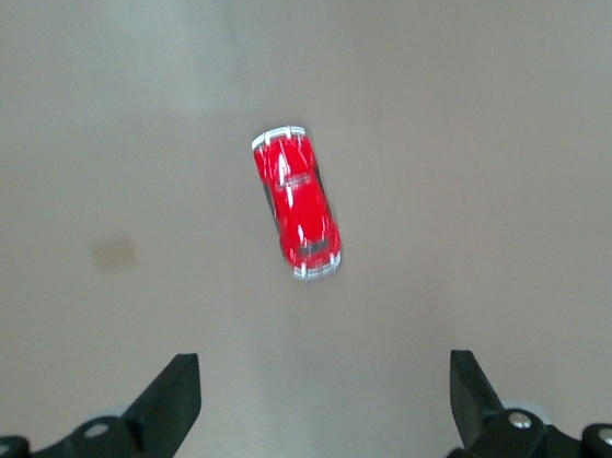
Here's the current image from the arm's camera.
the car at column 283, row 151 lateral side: left
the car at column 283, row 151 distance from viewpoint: 12.5 inches
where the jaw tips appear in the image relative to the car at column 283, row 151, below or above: below
